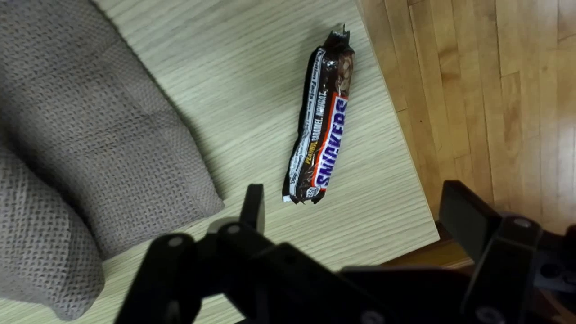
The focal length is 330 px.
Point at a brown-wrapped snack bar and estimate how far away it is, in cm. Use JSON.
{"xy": [330, 63], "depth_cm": 21.4}
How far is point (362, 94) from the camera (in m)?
0.252
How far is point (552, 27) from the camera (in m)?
0.890
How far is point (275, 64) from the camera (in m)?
0.239
